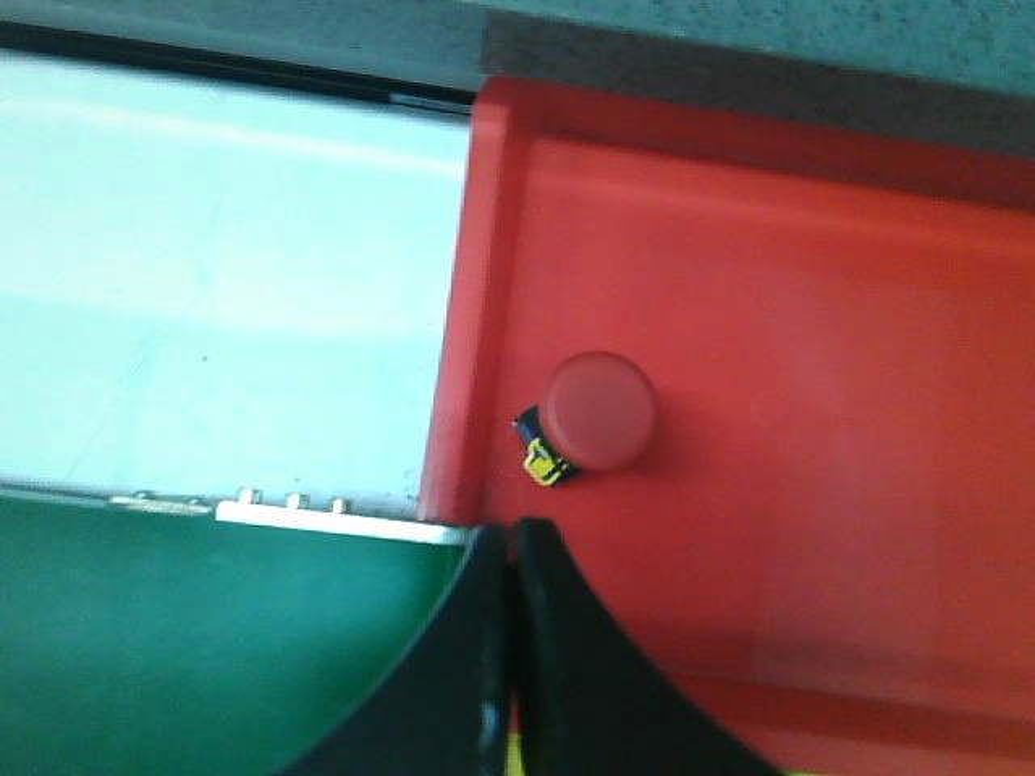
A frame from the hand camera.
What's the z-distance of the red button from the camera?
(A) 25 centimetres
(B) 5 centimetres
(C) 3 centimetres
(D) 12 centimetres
A
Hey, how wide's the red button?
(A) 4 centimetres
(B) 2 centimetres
A
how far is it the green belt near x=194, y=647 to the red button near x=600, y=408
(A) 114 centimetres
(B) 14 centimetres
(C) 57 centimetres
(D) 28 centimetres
B
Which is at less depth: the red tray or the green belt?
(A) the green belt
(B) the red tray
A
